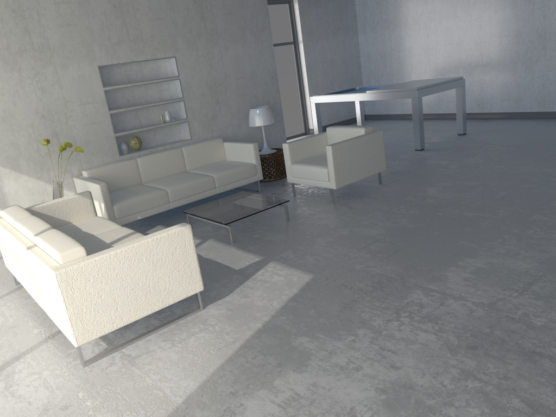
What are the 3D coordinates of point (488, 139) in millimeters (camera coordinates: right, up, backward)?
(2928, 953, -6684)

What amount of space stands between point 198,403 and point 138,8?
14.9 feet

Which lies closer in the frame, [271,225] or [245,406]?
[245,406]

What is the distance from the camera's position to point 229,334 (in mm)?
2746

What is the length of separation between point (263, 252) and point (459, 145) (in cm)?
398

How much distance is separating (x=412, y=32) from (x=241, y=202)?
5.95 meters

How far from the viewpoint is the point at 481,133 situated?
23.5 feet

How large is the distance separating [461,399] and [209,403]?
1096mm

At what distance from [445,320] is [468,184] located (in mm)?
2630

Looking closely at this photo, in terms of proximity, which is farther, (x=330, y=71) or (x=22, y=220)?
(x=330, y=71)

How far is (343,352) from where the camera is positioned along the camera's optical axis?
243 centimetres

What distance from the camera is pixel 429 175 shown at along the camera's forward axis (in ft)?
17.6

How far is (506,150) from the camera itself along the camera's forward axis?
597 centimetres

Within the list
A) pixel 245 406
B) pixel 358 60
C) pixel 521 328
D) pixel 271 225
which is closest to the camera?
pixel 245 406

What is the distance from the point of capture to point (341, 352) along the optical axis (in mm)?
2426

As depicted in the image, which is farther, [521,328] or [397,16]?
[397,16]

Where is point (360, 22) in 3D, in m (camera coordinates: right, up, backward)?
(1.67, 3.74, -9.69)

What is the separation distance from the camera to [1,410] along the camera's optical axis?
7.79 ft

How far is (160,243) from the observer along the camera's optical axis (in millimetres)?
2769

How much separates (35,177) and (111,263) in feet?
9.32

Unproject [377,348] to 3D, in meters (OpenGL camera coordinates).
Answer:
(0.50, -0.70, -2.42)

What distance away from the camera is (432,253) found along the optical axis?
3.40m

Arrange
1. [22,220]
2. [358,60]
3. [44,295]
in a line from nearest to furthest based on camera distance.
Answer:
[44,295]
[22,220]
[358,60]
